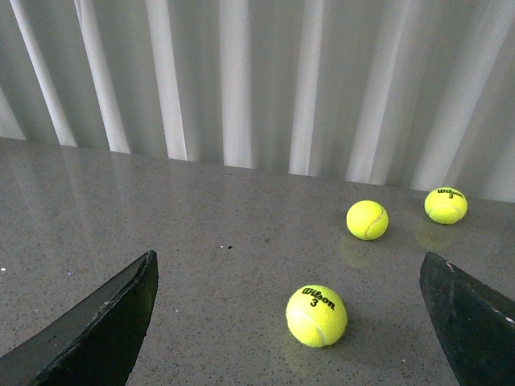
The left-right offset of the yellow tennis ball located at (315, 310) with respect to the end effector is 5 cm to the right.
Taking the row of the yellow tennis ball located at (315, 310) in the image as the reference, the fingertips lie above it.
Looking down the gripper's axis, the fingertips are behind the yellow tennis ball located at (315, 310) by 16 cm.
